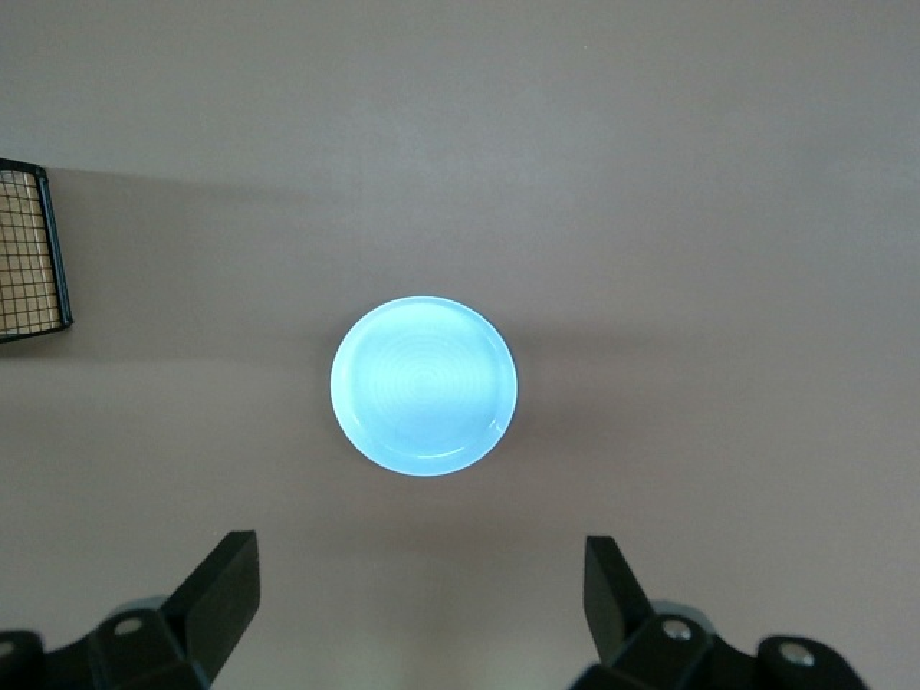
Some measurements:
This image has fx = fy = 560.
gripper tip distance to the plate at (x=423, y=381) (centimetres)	40.8
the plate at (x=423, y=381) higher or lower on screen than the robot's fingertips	higher
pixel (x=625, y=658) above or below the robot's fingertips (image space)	below
